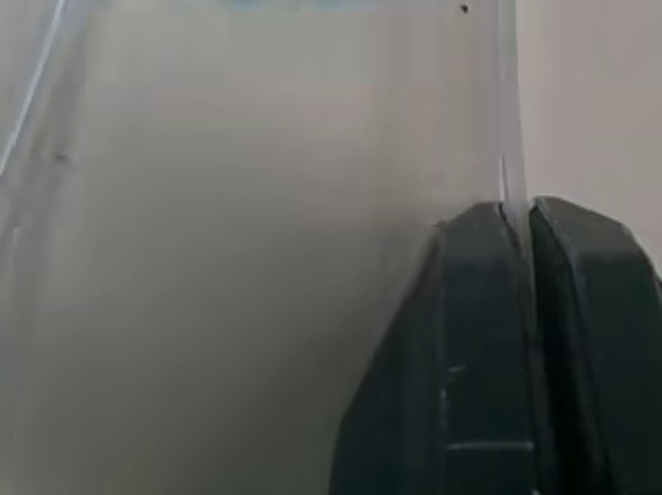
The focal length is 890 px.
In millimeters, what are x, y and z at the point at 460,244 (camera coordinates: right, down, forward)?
(12, 0, 79)

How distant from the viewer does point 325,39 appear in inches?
5.10

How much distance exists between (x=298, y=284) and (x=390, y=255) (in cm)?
1.2

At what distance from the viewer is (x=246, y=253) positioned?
4.40 inches

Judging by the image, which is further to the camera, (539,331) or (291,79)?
(291,79)

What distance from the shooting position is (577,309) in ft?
0.221

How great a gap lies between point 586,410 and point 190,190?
70 millimetres

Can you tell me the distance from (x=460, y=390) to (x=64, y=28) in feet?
0.308

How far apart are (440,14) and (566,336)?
0.248ft

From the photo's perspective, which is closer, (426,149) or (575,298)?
(575,298)

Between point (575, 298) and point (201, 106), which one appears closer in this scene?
point (575, 298)

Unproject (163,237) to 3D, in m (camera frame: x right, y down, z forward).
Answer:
(-0.021, -0.001, 0.114)

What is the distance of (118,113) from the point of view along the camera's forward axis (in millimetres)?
125

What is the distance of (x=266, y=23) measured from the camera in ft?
0.432

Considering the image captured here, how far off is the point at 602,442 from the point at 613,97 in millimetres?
70

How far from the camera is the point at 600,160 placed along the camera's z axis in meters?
0.112

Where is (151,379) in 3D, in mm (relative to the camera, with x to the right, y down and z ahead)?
(-20, 15, 104)

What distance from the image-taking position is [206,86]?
127 millimetres

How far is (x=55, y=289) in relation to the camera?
0.112 metres

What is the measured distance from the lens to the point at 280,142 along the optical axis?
0.396 feet
